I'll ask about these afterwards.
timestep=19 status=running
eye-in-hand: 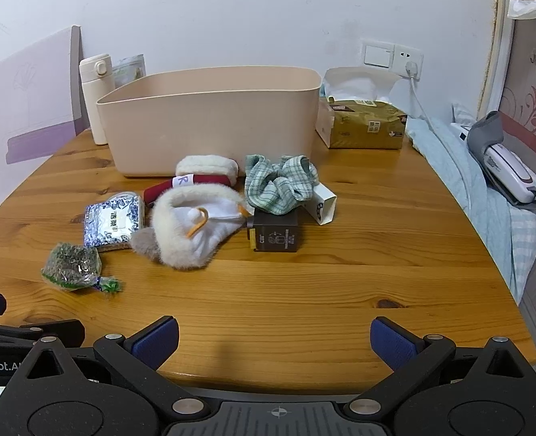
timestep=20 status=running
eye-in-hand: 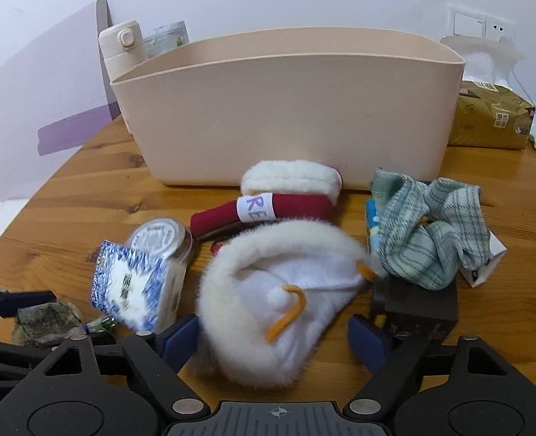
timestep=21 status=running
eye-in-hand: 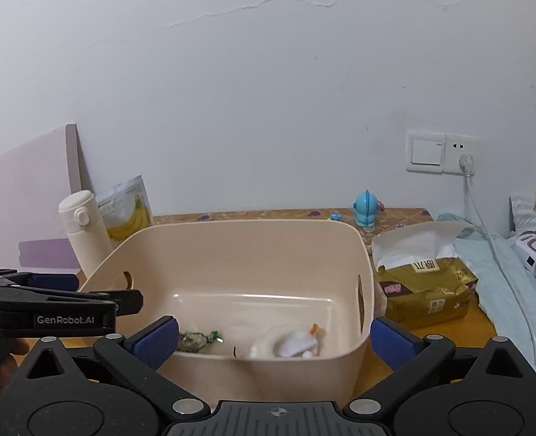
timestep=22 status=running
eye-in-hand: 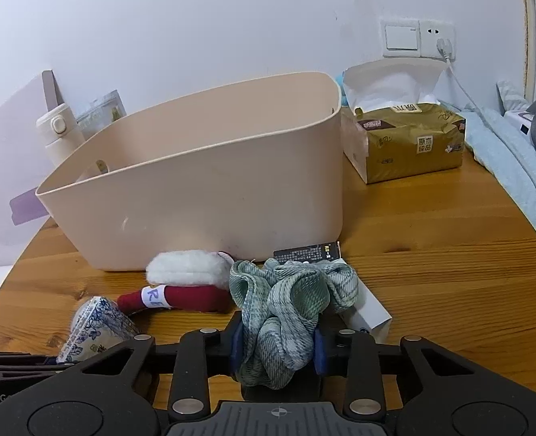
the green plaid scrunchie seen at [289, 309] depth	0.114 meters
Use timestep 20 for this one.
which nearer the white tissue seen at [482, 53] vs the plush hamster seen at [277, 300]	the plush hamster
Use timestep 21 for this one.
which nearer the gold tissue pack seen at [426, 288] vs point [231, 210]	the gold tissue pack seen at [426, 288]
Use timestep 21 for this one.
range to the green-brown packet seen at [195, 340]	0.340 meters
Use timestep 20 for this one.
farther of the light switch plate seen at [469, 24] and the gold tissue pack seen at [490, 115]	the light switch plate
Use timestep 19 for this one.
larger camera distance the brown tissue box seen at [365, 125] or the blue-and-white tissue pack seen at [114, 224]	the brown tissue box
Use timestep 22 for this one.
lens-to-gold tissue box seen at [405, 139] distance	0.281 meters
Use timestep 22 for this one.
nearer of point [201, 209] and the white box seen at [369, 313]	the white box seen at [369, 313]
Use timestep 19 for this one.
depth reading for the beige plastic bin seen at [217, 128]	0.325 meters
